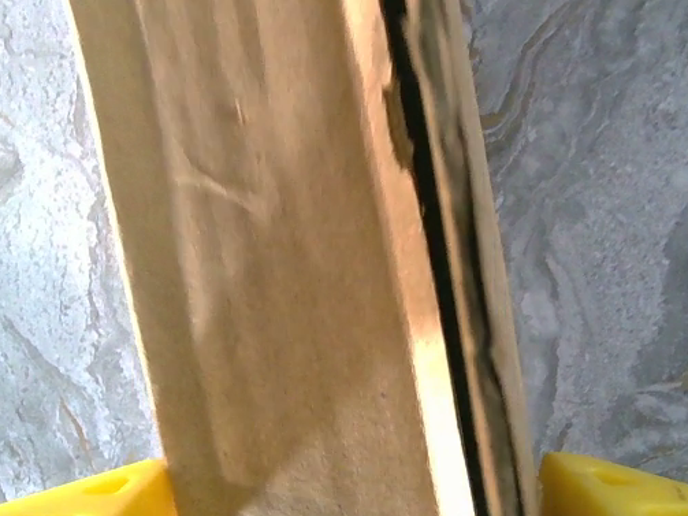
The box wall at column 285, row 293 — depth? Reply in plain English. 80 mm or so.
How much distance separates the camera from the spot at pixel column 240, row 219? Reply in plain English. 81 mm from the camera.
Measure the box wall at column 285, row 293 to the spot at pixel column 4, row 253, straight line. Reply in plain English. 222 mm
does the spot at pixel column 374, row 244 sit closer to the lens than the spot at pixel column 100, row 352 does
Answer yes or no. yes
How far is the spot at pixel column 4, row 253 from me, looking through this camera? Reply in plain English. Looks like 246 mm.
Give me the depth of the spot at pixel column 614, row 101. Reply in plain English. Somewhere near 248 mm.
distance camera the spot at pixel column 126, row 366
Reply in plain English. It's about 247 mm away.
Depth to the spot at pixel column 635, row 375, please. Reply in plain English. It's about 248 mm away.
